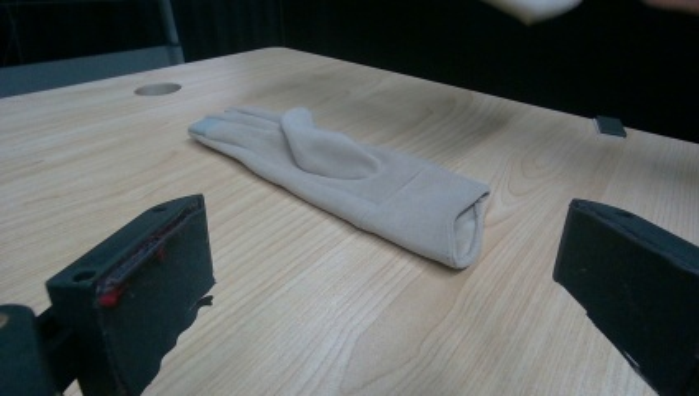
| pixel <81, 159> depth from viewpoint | 0.272 m |
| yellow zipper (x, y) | no yellow zipper in view |
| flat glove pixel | <347, 177> |
